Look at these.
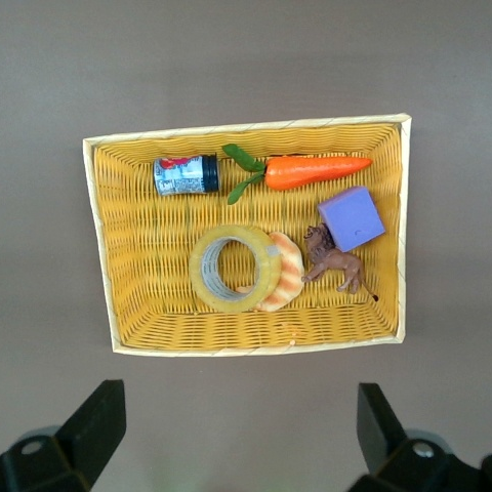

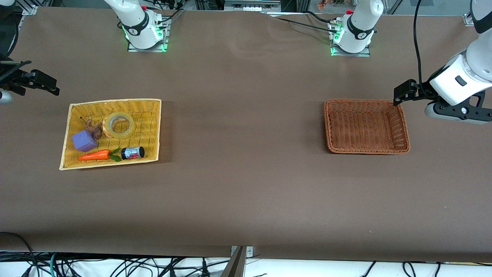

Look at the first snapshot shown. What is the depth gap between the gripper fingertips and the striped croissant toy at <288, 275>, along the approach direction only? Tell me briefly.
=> Roughly 14.4 in ahead of the tips.
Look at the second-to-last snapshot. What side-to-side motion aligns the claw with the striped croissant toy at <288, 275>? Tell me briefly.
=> Something like 1.5 in to the right.
